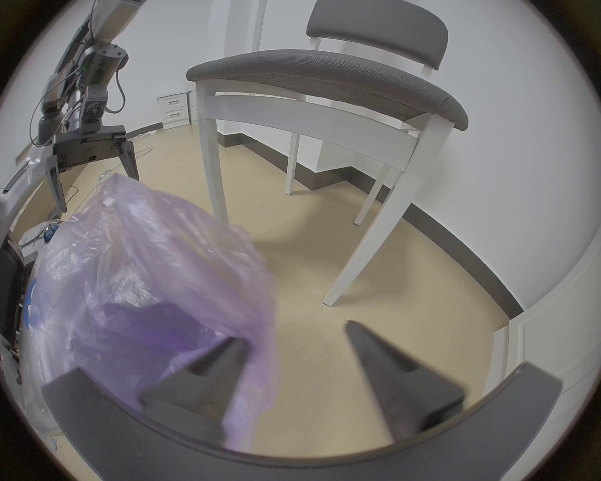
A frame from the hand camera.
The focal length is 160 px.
The depth of the point at <347, 370> minus the depth of the point at <374, 139> comes out to 150 mm.
The depth at the point at <321, 205> is 683 mm.
Of the point at <415, 322> and the point at <376, 178>, the one sitting further away is the point at <376, 178>.
The vector from the point at <374, 139> to the point at <321, 205> has a length of 544 mm.
Along the camera's viewing axis, the point at <343, 201> is 736 mm out.
From the lens, the point at <249, 150> is about 1024 mm away.
In the real scene, the point at <249, 150> and the point at <347, 370> are separated by 1269 mm, point to point.
